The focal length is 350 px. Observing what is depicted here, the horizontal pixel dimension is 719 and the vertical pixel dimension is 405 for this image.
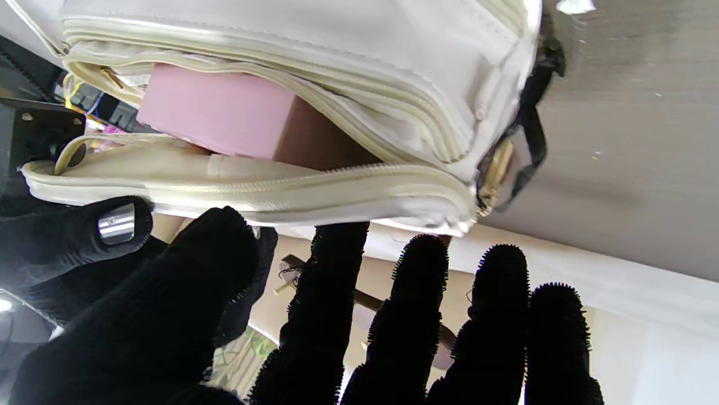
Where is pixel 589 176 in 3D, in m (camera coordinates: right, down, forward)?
(0.185, -0.021, 0.278)

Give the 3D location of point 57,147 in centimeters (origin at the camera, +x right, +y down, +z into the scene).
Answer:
(-16.5, -3.0, 19.5)

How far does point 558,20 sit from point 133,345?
19.2cm

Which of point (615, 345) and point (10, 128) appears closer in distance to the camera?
point (10, 128)

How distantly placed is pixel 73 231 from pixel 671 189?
13.83 inches

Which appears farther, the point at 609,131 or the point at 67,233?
the point at 609,131

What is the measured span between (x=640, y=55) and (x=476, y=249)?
1.322ft

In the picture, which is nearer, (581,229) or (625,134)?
(625,134)

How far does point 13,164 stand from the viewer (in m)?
0.178

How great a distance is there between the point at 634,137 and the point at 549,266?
0.304m

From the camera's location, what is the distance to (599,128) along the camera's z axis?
21.6cm

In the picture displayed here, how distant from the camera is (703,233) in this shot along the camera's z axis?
28.3 centimetres

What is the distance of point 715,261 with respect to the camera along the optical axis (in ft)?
1.077

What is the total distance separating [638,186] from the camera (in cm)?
26.0

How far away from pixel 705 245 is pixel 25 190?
0.500 m

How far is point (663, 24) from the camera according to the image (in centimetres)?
13.7

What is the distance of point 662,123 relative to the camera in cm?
18.7

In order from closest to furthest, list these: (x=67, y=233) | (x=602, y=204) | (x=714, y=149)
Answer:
(x=67, y=233), (x=714, y=149), (x=602, y=204)

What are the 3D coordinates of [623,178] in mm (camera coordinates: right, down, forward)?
(199, -18, 259)

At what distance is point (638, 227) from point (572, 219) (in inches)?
2.47

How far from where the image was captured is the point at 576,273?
449 millimetres

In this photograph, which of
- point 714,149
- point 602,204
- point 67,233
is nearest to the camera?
point 67,233

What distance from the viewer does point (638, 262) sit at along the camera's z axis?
1.385 ft
